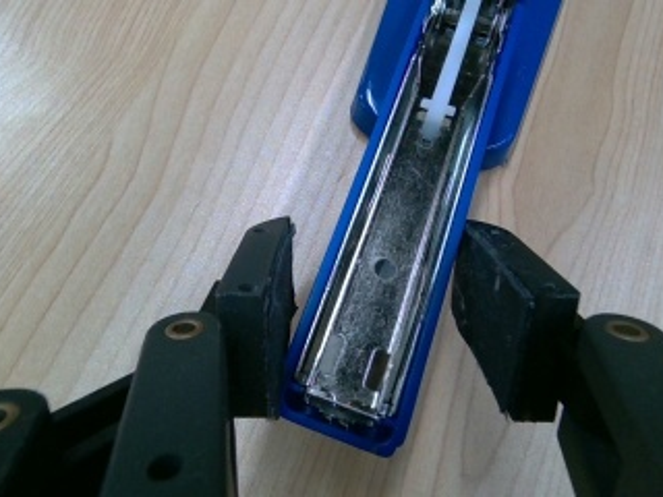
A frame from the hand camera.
### What's the depth of the spot at pixel column 444, row 394 in this frame? (Unit: inches) Reply in plain English.
The spot at pixel column 444, row 394 is at a depth of 5 inches.

### Camera distance of the spot at pixel column 54, row 216? (Unit: inches) Reply in plain English.
The spot at pixel column 54, row 216 lies at roughly 5 inches from the camera.

### What depth would a depth sensor at the camera report for the spot at pixel column 539, row 154? (Unit: inches) Reply in plain English.
The camera's distance to the spot at pixel column 539, row 154 comes out to 5 inches.

### What is the distance between the camera and the spot at pixel column 110, row 112? (Unit: inches) Reply in plain English.
From the lens, the spot at pixel column 110, row 112 is about 6 inches away.

### Need to know if the spot at pixel column 440, row 278 is further from the camera than the spot at pixel column 568, row 179. Reply YES or NO.
NO

